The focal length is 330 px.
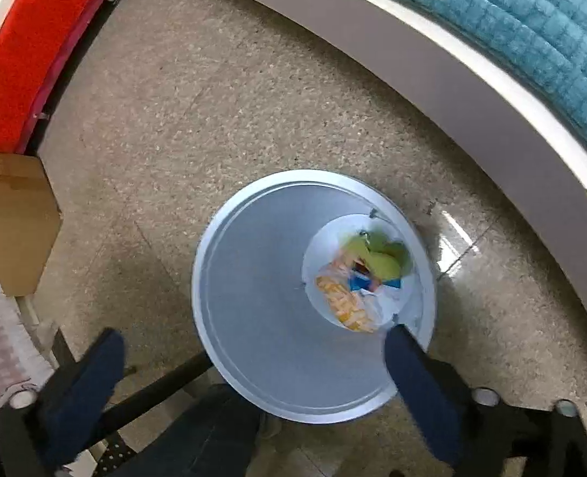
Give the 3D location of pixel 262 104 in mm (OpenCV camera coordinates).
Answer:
(-55, -257, 603)

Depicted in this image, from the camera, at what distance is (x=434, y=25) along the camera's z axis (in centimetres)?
12.1

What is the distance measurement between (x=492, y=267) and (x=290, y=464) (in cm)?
55.5

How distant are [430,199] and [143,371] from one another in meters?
0.770

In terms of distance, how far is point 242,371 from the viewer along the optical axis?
1.124ft

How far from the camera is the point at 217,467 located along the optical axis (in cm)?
29.9

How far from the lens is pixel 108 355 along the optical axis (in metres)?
0.093

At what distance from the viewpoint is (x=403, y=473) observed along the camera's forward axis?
50.5 centimetres

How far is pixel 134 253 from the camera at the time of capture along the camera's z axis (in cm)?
74.4

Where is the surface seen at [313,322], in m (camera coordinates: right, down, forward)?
(0.034, 0.135, 0.530)

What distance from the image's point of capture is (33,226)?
803 mm

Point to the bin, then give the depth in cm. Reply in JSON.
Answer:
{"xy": [253, 293], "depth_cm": 44.0}

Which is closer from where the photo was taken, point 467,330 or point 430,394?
point 430,394

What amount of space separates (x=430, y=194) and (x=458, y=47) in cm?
40.2

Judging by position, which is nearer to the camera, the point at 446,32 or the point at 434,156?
the point at 446,32

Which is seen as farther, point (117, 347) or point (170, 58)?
point (170, 58)

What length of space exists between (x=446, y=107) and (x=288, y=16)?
190mm

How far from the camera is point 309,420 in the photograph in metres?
0.292
